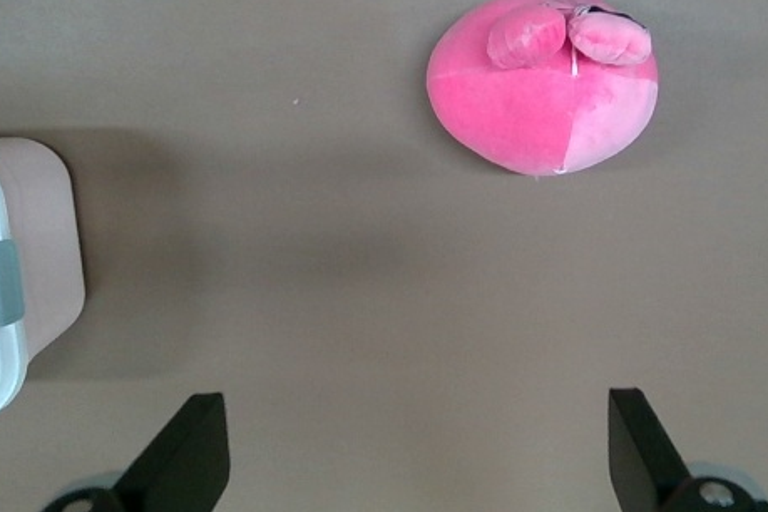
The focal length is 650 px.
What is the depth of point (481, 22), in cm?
49.3
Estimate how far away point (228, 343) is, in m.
0.650
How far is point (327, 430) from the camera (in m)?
0.664
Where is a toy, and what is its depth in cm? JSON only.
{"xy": [541, 76], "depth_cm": 45.2}
